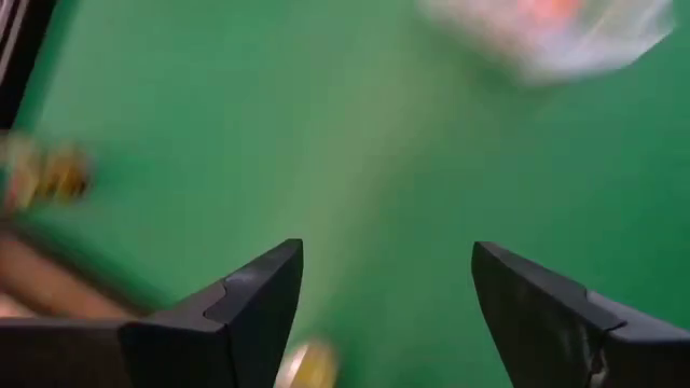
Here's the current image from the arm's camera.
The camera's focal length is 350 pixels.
**The spot at x=595, y=92 is how far from the camera?
Options: 18.3 in | 9.4 in | 2.5 in | 4.8 in**
9.4 in

**Less than 8.1 in from the camera: is that where the spot at x=37, y=153 is?
Options: No | Yes**
No

**I'd like the distance from the camera to the spot at x=248, y=282.
Options: 3.0 in | 5.0 in**
3.0 in

**How far is the spot at x=461, y=365 from me, looking through this camera?
Options: 22.8 in | 5.0 in | 10.7 in**
10.7 in

**Depth to the spot at x=565, y=286, please.
Options: 1.9 in | 2.9 in | 1.2 in**
2.9 in

**Which of the spot at x=67, y=292 and the spot at x=554, y=224 is at the front, depth-wise?
Options: the spot at x=554, y=224 | the spot at x=67, y=292**
the spot at x=554, y=224

